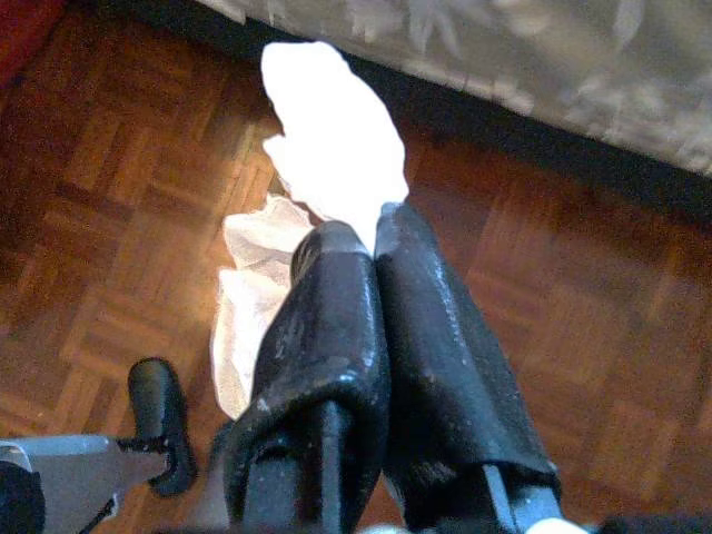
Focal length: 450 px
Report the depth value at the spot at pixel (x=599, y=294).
73cm.
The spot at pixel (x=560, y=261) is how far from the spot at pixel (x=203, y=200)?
My estimate is 58cm.
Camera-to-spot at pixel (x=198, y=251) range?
Looks like 68cm.
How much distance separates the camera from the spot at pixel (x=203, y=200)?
Somewhere near 68cm.
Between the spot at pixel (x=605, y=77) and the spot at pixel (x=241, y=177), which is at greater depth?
The spot at pixel (x=241, y=177), by depth.
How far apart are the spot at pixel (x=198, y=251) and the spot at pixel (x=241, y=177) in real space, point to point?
That's roughly 13cm.
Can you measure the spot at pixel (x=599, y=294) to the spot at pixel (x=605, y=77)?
I'd say 40cm.
